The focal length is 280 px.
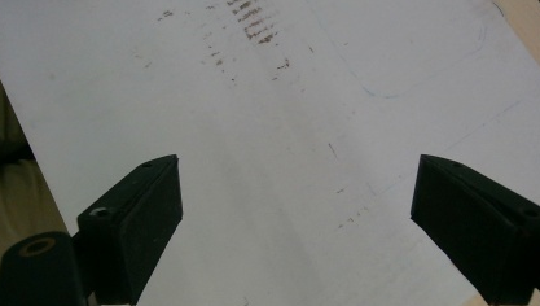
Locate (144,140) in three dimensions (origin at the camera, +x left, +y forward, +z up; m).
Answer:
(0.115, 0.256, 0.011)

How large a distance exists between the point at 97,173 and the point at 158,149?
0.182ft

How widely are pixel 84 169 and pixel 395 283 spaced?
0.297m

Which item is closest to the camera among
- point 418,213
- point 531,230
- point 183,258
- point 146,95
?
point 531,230

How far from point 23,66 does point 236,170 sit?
0.219 m

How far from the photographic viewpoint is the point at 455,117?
0.964ft

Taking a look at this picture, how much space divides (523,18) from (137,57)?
1.419 feet

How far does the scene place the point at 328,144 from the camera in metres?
0.273

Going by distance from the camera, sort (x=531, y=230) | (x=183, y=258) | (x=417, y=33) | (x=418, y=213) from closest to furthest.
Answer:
(x=531, y=230) < (x=418, y=213) < (x=183, y=258) < (x=417, y=33)

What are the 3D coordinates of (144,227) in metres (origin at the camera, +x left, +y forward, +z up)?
(0.033, 0.073, -0.019)

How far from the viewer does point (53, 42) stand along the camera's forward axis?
10.45 inches

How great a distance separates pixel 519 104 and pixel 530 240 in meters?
0.335

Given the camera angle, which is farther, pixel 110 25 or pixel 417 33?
pixel 417 33

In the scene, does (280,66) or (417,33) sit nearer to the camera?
(280,66)

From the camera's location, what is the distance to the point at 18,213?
0.343 metres

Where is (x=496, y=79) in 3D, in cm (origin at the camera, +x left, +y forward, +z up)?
(-25.0, 30.8, 8.1)

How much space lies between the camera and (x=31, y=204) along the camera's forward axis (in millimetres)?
348

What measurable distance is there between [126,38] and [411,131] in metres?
0.299

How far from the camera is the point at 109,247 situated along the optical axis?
0.206 ft

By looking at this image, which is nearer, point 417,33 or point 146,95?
point 146,95

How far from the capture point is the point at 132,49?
0.272 metres

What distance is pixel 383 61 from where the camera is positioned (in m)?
0.298

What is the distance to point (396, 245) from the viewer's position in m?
0.261
